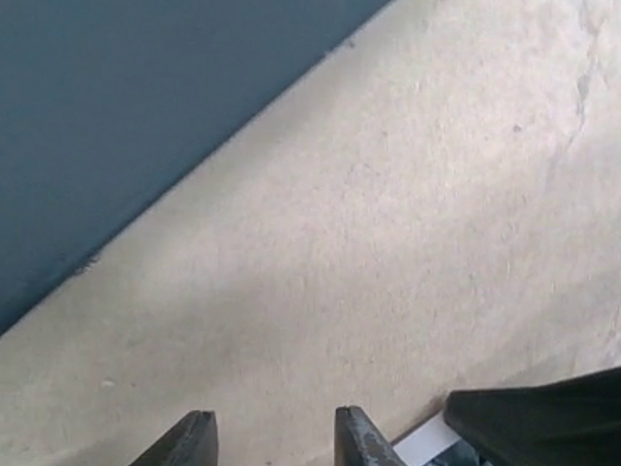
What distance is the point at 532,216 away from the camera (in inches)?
9.85

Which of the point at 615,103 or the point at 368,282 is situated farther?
the point at 615,103

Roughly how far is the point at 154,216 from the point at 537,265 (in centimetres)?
14.2

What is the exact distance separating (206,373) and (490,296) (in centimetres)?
10.5

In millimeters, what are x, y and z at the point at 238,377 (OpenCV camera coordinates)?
(-19, 39, 191)

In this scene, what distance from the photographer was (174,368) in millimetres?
181

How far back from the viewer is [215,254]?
18.4 centimetres

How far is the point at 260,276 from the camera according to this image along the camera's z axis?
193mm

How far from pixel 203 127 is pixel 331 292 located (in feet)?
0.283

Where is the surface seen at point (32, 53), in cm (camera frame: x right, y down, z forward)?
(-4.3, -2.8, 11.5)

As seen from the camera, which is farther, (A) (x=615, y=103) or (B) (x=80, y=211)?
(A) (x=615, y=103)

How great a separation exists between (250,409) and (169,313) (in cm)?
3.7

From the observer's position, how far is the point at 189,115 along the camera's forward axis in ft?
0.426

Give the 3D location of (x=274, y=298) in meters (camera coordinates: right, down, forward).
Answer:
(-0.010, 0.018, 0.195)

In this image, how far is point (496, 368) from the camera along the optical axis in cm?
24.8

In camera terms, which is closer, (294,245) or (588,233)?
(294,245)

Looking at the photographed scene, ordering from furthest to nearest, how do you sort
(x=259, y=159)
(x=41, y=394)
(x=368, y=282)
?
(x=368, y=282)
(x=259, y=159)
(x=41, y=394)

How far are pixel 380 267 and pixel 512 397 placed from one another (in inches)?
2.25

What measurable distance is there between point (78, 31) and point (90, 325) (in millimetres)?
74

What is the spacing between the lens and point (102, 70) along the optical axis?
121 millimetres

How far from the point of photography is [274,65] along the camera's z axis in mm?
138

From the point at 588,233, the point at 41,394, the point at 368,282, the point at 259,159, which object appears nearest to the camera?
the point at 41,394

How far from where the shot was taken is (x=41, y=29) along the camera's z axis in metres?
0.115
